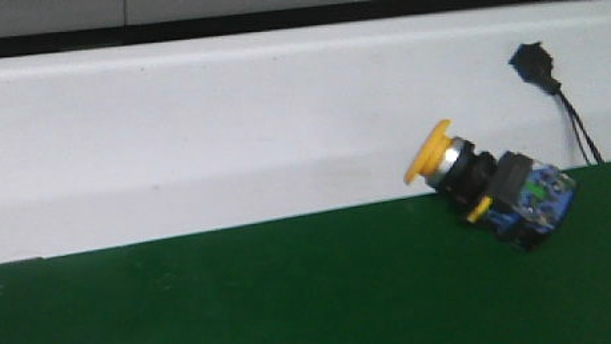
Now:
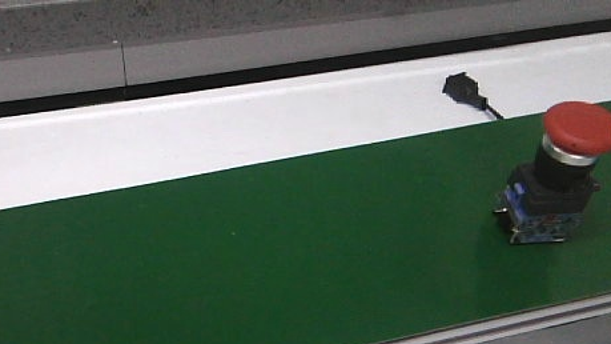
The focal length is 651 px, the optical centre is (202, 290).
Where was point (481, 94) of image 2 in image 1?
[554, 76]
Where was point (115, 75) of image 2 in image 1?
[112, 10]
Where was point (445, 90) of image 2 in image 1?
[513, 61]
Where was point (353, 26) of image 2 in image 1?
out of view
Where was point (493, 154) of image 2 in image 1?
[573, 216]
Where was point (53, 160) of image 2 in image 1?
[35, 135]
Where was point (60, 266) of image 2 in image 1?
out of view
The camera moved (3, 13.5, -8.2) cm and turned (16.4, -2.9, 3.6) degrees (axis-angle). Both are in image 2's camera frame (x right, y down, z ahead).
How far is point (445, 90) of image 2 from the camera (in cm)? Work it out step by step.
In image 1: (513, 61)
Lens distortion: small
Without the rotation = (513, 61) rotated by (-16.4, 2.9, -3.6) degrees = (525, 234)
Disparity in y = 234 − 90 = 144 px
Pixels from centre = 234 − 290 = -56 px
Depth = (focal length × move down − pixels from centre × move ahead) ÷ disparity = (651 × 13.5 − (-56) × (-8.2)) ÷ 144 = (8788.5 − 459.2) ÷ 144 = 8329.3 ÷ 144 = 57.8 cm
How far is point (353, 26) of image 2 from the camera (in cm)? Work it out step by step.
In image 1: out of view, so can't triangulate
Estimated depth ≈ 57.4 cm
